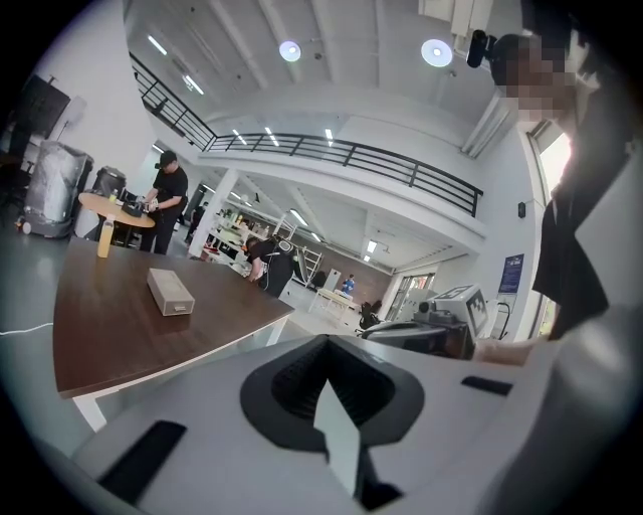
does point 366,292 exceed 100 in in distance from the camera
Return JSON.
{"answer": true}

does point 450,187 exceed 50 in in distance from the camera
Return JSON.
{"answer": true}

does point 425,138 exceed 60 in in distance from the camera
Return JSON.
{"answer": true}

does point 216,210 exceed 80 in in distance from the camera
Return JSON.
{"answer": true}

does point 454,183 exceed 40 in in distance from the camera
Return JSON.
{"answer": true}

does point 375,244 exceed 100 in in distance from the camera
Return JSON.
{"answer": true}

